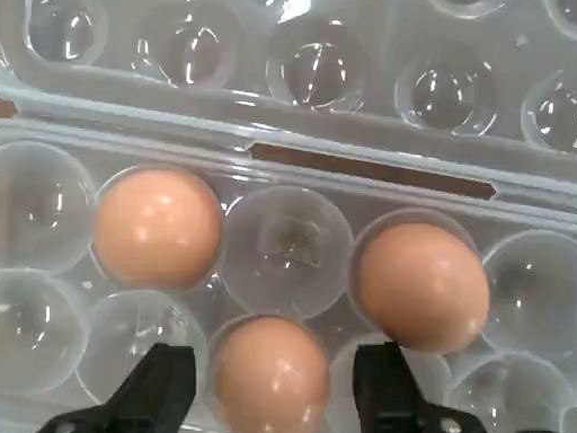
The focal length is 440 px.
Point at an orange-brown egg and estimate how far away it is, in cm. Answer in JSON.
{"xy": [420, 281], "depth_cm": 14.0}
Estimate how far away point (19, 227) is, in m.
0.166
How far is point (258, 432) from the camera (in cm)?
14.2
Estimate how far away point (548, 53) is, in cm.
16.0
